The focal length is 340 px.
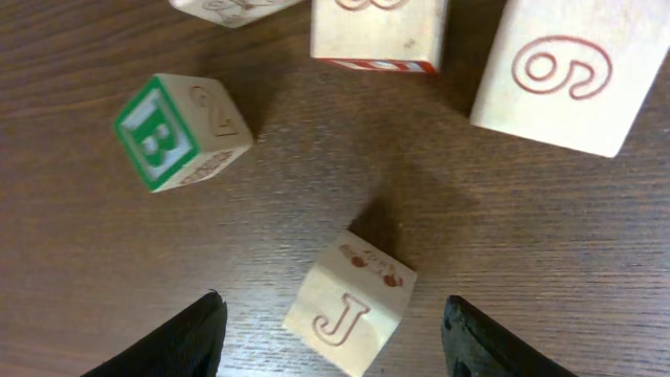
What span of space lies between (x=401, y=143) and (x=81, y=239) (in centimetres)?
18.8

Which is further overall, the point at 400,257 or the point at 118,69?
the point at 118,69

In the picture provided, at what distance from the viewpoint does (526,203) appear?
0.106 meters

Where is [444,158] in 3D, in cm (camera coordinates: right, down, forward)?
(3.7, -1.0, 11.3)

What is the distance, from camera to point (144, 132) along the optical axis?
117mm

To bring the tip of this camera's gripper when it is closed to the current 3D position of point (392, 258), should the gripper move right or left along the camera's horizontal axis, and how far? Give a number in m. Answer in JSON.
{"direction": "right", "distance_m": 0.022}

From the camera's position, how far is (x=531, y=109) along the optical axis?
0.075 m

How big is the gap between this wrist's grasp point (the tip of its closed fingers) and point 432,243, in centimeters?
4.6

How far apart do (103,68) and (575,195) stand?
199mm

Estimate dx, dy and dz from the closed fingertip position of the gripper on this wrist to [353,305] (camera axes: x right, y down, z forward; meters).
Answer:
(0.007, 0.000, 0.006)

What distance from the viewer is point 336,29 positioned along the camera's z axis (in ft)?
0.283

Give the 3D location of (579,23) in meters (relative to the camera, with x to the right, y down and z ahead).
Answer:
(0.050, -0.033, 0.068)

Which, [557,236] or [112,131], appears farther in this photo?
[112,131]

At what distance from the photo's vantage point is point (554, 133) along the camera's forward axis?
7.5cm

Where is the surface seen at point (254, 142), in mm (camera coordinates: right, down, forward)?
(-31, -18, 137)

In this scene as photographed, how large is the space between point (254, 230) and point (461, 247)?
3.27 inches

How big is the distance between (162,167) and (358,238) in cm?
7.4

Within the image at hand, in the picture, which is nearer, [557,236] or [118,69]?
[557,236]

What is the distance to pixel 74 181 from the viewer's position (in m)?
0.183

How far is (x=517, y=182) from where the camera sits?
106mm

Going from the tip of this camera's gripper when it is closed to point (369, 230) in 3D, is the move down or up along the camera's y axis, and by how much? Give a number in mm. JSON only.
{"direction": "up", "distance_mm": 19}

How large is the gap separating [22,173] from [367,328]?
223 mm

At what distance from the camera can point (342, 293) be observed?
10.1cm

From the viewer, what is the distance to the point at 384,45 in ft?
0.274

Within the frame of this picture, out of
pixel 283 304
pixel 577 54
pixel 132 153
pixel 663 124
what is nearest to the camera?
pixel 577 54

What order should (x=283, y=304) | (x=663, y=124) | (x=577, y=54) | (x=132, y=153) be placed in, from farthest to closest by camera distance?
(x=283, y=304)
(x=132, y=153)
(x=663, y=124)
(x=577, y=54)

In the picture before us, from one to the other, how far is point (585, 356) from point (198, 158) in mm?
143
